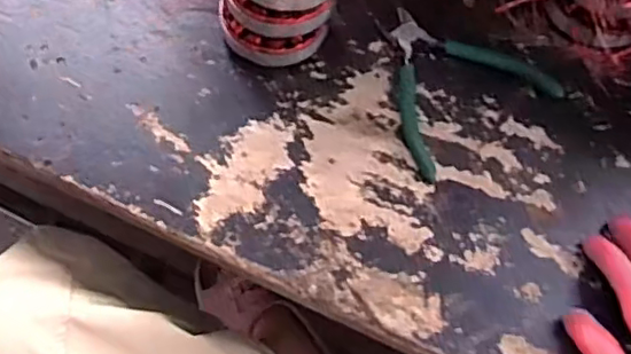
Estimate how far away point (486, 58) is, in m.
0.534
